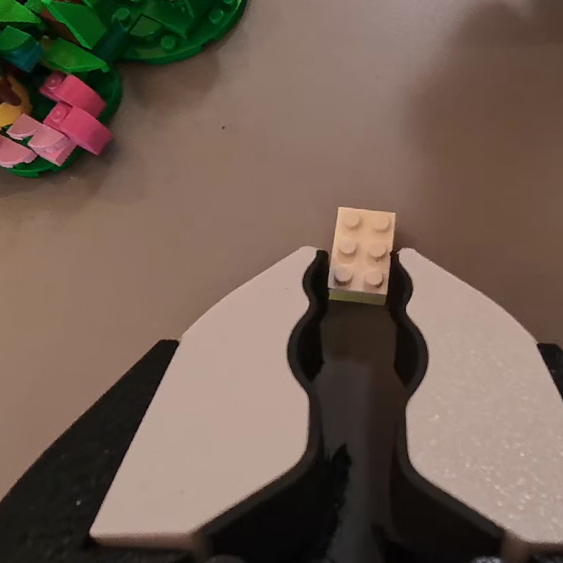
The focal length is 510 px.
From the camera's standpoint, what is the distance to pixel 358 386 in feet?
0.45

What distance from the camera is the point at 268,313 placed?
10.3cm

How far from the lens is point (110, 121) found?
0.17m

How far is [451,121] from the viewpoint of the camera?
155mm

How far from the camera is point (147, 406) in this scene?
0.275ft

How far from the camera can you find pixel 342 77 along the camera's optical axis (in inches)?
6.52

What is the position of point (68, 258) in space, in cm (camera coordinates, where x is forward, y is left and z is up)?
(16.0, 6.0, 0.6)

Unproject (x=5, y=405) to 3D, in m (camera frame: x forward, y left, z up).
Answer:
(0.149, 0.072, -0.034)

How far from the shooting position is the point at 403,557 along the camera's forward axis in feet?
0.40

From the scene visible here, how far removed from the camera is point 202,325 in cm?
10.1

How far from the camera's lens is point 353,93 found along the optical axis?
0.16 m
